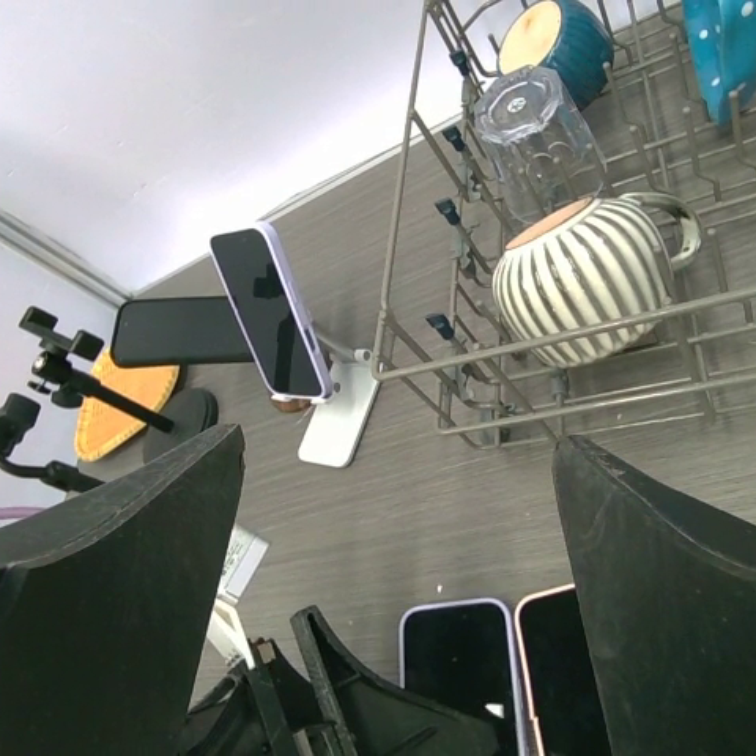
[request] how far left or right do the fingers have to go to be in line with the lilac case at (301,314)
Answer in mm. Tell me briefly.
[reply] Just about 80 mm left.
[request] how far left or right do the fingers have to go to be in line with the black phone at (559,689)
Answer in mm. Tell me briefly.
[reply] Just about 89 mm right.
